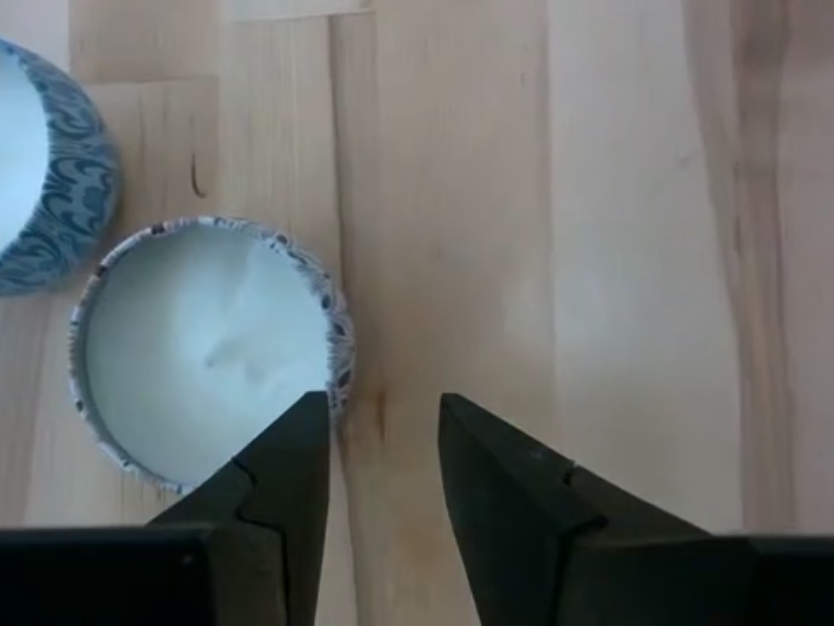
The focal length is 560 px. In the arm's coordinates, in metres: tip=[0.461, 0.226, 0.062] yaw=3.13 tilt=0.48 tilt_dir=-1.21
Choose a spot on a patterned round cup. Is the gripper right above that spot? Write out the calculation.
Patterned round cup: at (56, 240)
Going straight down, the gripper lands at: (399, 408)
Gap right in the image ≈ -0.073 m
Gap up in the image ≈ 0.038 m
Image right, in the arm's axes = (cos(yaw), sin(yaw)) = (cos(3.13), sin(3.13)) = (-1.000, 0.012)
Image up, in the arm's axes = (-sin(yaw), cos(yaw)) = (-0.012, -1.000)
Move = gap right * image right + gap up * image up = -0.073 * (-1.000, 0.012) + 0.038 * (-0.012, -1.000) = (0.073, -0.039) m
New position = tip + move = (0.461, 0.226) + (0.073, -0.039) = (0.534, 0.187) m
Length of the move = sqrt(0.073^2 + (-0.039)^2) = 0.083 m
Lined up (within 0.02 m)? 0.083 >= 0.02, so no
